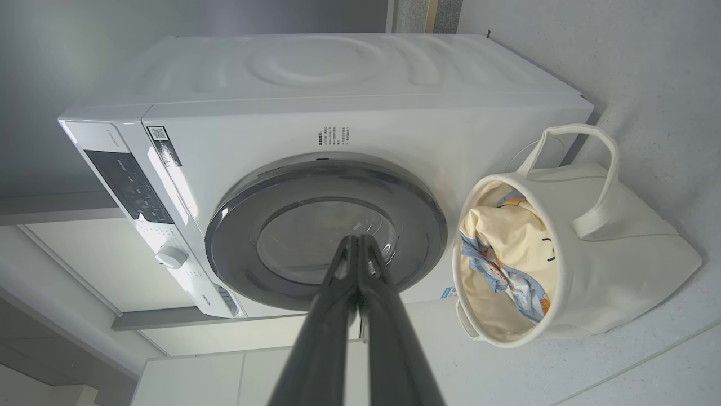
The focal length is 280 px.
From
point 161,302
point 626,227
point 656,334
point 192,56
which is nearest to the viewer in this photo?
point 626,227

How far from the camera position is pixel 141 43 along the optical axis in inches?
44.94

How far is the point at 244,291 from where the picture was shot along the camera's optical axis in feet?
2.109

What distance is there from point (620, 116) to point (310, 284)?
71.0cm

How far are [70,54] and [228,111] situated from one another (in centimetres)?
135.3

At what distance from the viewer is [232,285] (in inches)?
24.32

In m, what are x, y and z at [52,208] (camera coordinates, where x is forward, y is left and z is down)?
(1.499, 1.728, 0.035)

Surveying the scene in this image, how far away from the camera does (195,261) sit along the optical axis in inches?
24.94

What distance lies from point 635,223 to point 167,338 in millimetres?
2937

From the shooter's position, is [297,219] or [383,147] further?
[297,219]

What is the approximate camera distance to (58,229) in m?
1.482

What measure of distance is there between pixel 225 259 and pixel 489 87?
1.954ft

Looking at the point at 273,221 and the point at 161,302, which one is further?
the point at 161,302

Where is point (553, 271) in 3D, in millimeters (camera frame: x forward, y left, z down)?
(402, -285, 101)

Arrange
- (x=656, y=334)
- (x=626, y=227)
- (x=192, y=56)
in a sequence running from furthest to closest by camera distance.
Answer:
(x=192, y=56) → (x=656, y=334) → (x=626, y=227)

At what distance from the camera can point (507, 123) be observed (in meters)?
0.454

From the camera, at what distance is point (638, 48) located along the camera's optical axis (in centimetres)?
40.7

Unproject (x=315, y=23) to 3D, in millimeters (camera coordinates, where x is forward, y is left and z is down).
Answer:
(1179, 183, -763)

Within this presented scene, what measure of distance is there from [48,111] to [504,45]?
1.924 metres

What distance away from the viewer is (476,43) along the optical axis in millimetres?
713

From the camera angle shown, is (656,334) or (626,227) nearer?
(626,227)

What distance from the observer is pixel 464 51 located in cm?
66.1

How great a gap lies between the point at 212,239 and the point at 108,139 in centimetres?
22.7
